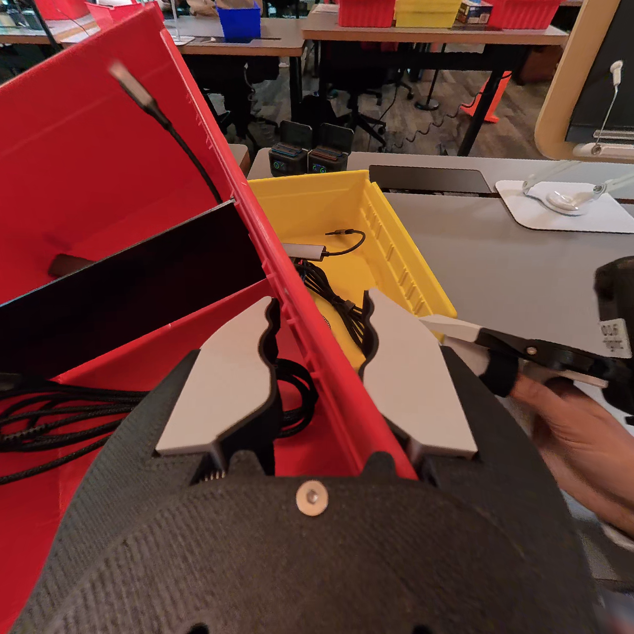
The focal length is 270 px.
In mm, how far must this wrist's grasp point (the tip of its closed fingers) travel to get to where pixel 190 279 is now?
90

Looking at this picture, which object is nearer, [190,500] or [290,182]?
[190,500]

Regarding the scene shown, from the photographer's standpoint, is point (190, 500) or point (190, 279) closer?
point (190, 500)

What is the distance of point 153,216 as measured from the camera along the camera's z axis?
0.27 meters

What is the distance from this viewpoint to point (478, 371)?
0.23 m

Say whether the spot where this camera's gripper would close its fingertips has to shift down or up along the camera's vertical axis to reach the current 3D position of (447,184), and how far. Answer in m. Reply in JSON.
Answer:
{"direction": "up", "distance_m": 0.280}

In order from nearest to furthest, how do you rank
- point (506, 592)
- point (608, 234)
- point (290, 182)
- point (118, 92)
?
point (506, 592) → point (118, 92) → point (290, 182) → point (608, 234)

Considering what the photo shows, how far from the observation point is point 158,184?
0.26 m

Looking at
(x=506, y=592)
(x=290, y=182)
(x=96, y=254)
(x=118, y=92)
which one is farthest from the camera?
(x=290, y=182)

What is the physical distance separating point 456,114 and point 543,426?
3.44 m

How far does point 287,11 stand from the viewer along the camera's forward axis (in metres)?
3.02

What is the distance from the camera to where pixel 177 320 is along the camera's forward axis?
0.20 m

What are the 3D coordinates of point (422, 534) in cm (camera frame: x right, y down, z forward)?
(1.8, 3.7, 4.5)

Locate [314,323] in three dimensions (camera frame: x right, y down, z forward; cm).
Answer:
(-0.1, 0.2, 8.1)

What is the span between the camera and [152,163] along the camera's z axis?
0.25m

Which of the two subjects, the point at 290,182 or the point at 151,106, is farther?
the point at 290,182

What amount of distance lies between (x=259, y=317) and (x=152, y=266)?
0.10 meters

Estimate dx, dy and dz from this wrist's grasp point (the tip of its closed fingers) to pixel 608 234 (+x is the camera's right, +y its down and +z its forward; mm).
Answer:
(534, -140, 341)

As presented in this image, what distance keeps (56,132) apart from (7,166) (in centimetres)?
4.8

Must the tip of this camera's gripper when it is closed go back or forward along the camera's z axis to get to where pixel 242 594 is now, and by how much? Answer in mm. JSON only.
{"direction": "back", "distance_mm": 105}

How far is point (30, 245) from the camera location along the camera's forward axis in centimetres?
24.1

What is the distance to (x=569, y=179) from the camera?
0.59 metres

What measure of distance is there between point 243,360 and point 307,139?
599 mm

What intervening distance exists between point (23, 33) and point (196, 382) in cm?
237.5

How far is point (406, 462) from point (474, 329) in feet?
0.64

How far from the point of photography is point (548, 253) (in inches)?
17.96

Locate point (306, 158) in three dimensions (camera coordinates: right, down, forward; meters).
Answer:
(-0.022, -0.327, 0.548)
